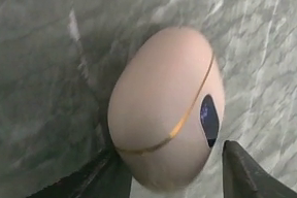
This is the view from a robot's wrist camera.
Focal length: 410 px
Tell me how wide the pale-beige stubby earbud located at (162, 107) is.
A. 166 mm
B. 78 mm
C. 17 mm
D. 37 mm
D. 37 mm
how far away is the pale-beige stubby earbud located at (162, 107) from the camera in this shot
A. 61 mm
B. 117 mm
B. 117 mm
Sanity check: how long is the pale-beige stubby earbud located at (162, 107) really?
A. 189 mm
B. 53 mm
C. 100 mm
B. 53 mm
